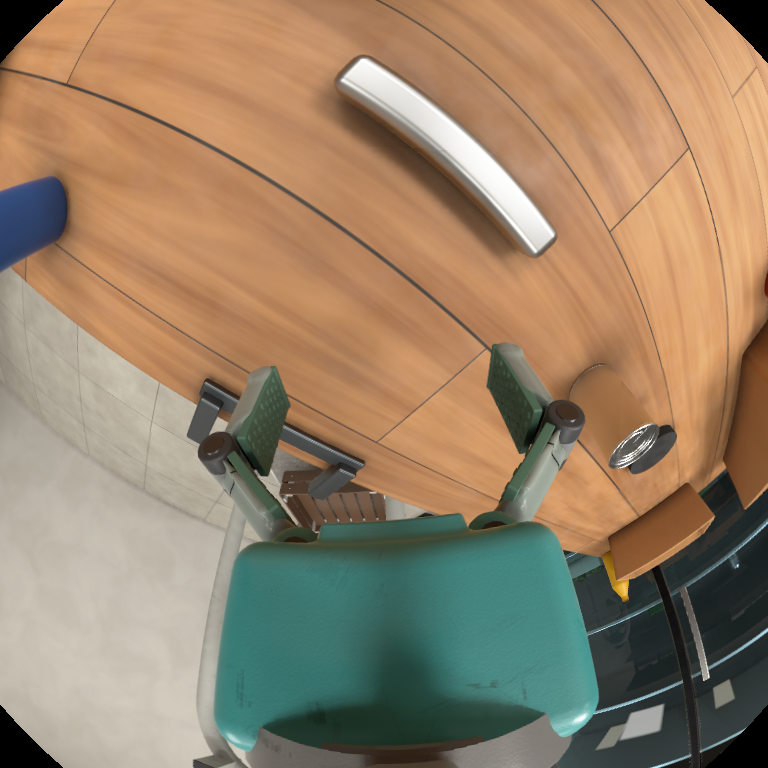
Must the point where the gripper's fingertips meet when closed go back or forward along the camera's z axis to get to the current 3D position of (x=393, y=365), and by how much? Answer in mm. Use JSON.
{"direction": "forward", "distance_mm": 100}

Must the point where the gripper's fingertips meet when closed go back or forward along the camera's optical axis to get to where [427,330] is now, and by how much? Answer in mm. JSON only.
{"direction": "forward", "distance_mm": 81}

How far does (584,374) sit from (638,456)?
9.7 cm

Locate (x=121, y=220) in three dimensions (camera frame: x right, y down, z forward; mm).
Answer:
(-199, -124, 142)

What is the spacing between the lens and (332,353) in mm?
227

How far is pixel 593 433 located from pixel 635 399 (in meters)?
0.050

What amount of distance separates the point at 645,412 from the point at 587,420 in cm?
5.7

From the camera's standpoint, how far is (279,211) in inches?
6.29

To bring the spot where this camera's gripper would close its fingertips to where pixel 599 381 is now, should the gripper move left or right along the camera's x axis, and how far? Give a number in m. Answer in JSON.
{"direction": "right", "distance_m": 0.195}

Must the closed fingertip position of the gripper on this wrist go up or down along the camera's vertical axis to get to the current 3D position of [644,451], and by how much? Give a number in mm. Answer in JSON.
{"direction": "down", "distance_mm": 66}

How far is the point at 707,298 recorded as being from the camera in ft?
0.609

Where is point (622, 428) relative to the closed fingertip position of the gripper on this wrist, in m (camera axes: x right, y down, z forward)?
(0.191, 0.040, 0.051)

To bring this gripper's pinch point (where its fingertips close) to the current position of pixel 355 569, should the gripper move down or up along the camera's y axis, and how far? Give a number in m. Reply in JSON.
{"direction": "down", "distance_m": 0.038}

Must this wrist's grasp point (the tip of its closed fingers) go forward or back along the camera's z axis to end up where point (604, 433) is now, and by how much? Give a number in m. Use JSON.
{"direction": "forward", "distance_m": 0.068}

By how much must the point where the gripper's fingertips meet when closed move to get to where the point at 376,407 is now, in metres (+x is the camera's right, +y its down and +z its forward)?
(-0.007, 0.025, 0.127)

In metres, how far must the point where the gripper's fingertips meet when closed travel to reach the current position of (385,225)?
0.100

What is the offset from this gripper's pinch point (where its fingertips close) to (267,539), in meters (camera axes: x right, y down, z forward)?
(-0.034, 0.049, -0.063)

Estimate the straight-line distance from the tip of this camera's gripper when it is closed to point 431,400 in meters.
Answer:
0.132

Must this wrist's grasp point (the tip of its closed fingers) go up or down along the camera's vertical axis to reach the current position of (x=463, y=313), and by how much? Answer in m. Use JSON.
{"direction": "up", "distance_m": 0.047}

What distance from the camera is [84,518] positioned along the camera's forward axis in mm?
1315
